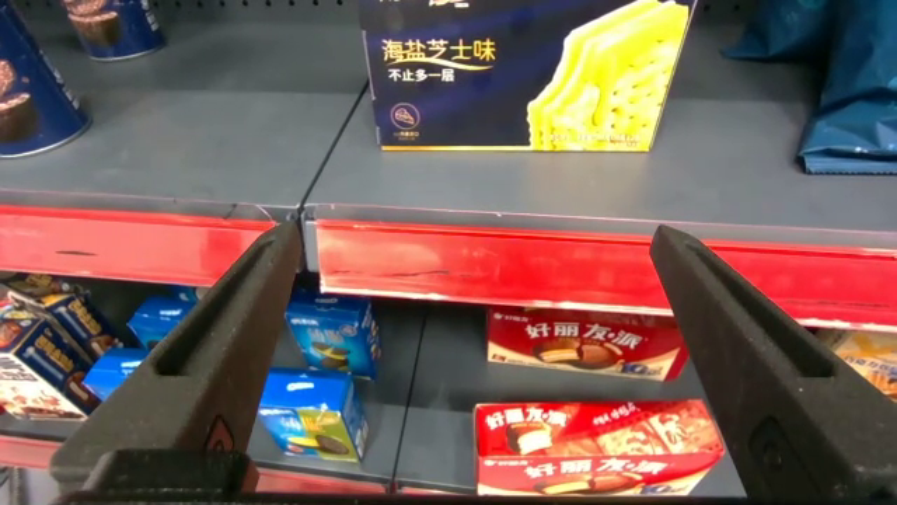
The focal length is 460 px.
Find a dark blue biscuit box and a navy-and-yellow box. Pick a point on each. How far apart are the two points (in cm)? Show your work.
Dark blue biscuit box: pixel (45, 364), depth ≈ 56.0 cm
Navy-and-yellow box: pixel (506, 75), depth ≈ 27.7 cm
Gap across the image ≈ 58.6 cm
Depth gap = 56.0 - 27.7 = 28.3 cm
Distance = √(gap across the image² + depth gap²) = √(58.6² + 28.3²) = 65.1 cm
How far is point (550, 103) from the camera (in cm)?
29.1
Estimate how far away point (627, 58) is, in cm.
27.3
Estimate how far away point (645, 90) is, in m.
0.289
